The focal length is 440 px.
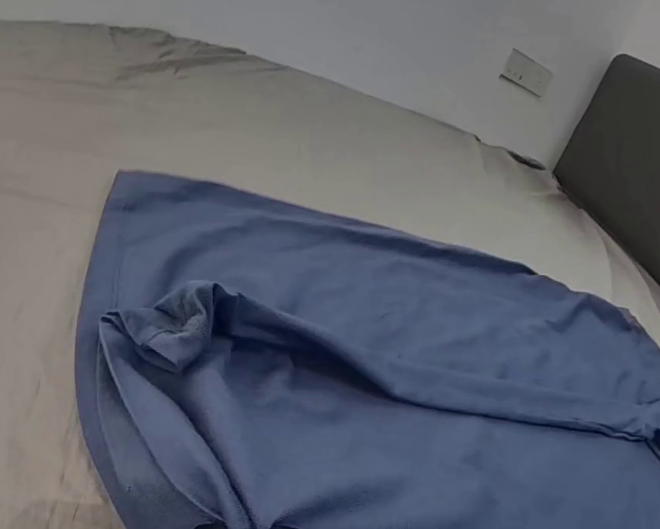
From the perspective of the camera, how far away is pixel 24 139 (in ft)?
1.125

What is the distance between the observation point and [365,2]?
1014mm

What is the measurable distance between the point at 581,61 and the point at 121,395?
1.534m

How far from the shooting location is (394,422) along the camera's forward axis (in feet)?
0.741

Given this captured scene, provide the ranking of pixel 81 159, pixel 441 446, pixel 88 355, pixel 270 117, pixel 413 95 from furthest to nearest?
1. pixel 413 95
2. pixel 270 117
3. pixel 81 159
4. pixel 441 446
5. pixel 88 355

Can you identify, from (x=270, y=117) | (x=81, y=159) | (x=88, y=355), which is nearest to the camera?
(x=88, y=355)

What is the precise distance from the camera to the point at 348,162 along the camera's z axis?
578mm

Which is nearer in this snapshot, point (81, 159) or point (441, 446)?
point (441, 446)

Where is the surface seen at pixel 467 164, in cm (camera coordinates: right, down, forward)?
(28.9, -21.3, 89.0)

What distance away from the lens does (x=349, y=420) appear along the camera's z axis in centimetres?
21.4

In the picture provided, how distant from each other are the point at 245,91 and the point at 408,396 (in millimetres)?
626

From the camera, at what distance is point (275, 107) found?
2.251 ft

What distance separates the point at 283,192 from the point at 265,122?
21.8cm

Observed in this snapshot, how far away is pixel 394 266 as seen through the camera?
0.370 m

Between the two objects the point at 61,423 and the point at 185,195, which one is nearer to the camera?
the point at 61,423

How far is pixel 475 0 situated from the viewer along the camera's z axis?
1046mm

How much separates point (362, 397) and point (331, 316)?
0.215ft

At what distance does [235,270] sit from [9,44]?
0.759 metres

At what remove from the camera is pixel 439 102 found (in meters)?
1.213

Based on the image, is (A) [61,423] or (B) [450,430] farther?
(B) [450,430]

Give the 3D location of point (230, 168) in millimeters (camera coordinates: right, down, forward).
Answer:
(-97, -99, 430)

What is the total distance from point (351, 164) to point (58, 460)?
1.648 ft

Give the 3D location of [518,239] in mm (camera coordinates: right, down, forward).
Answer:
(281, -43, 622)
